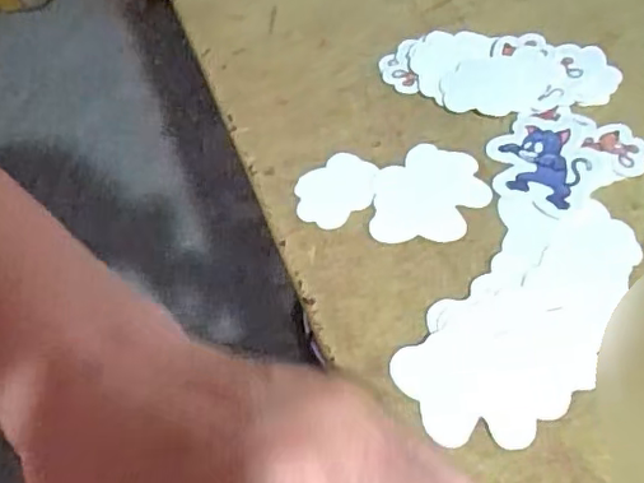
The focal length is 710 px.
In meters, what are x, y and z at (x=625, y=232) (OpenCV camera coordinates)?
(0.138, -0.004, 0.312)

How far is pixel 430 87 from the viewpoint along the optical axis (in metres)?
0.376

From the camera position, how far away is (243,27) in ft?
1.421

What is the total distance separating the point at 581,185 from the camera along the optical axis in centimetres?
32.7

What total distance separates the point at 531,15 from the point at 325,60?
5.12 inches

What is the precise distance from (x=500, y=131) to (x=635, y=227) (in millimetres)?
83

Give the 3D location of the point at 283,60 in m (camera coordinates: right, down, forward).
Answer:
(-0.022, -0.106, 0.411)

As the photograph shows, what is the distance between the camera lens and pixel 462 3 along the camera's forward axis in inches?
16.65

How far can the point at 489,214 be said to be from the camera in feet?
1.079

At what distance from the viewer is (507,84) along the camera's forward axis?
36.7cm

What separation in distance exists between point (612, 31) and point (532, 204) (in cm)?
13.9

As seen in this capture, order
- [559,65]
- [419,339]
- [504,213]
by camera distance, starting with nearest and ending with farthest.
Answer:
[419,339] → [504,213] → [559,65]

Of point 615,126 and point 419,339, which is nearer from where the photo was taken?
point 419,339

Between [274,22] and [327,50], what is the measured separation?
0.150 feet

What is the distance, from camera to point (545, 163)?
0.337 m

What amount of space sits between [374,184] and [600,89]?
0.134m

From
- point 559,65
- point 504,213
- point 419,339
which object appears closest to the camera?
point 419,339

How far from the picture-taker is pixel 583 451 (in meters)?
0.261

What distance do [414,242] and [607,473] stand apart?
0.125 metres

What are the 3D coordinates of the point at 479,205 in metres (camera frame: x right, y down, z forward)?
(0.076, -0.017, 0.333)

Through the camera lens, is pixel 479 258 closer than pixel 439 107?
Yes

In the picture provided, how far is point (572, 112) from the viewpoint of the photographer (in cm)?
35.4
